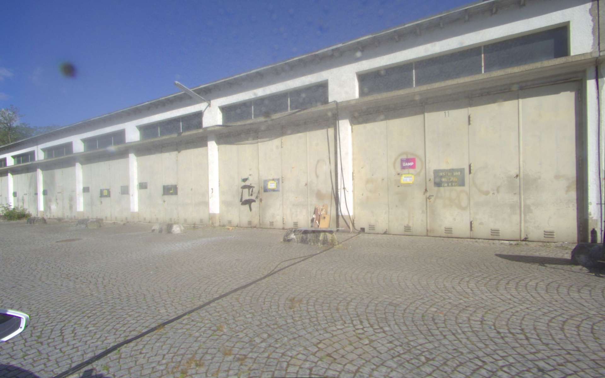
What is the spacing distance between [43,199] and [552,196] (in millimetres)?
28937

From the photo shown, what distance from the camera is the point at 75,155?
1882 cm

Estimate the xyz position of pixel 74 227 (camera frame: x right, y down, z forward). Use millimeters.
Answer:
(-10378, 1431, 14071)

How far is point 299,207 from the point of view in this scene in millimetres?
10814

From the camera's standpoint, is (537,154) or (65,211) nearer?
(537,154)

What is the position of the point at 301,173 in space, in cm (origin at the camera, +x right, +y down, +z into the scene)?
(-6, -73, 1076)

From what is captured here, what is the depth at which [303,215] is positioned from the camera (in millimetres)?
10712

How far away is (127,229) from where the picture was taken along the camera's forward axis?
12.8 meters

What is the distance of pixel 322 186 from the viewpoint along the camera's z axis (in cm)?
1033

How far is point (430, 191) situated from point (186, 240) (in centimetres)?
718

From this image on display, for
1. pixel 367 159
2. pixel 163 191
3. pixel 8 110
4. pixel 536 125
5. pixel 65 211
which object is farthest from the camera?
pixel 8 110

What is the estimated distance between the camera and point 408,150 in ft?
28.9

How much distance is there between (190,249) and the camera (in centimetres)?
769

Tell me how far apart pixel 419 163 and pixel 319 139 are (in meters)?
3.32

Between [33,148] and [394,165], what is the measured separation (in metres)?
26.7

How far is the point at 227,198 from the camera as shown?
1267 cm

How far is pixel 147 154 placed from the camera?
15.6 m

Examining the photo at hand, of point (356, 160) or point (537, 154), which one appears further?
point (356, 160)

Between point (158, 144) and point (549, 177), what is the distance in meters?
15.2

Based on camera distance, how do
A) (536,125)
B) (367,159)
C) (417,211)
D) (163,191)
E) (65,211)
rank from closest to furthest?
(536,125) → (417,211) → (367,159) → (163,191) → (65,211)

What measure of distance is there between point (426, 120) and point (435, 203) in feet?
7.24

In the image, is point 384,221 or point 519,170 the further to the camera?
point 384,221

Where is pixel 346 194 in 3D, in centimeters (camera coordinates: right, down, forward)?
(138, 0, 973)
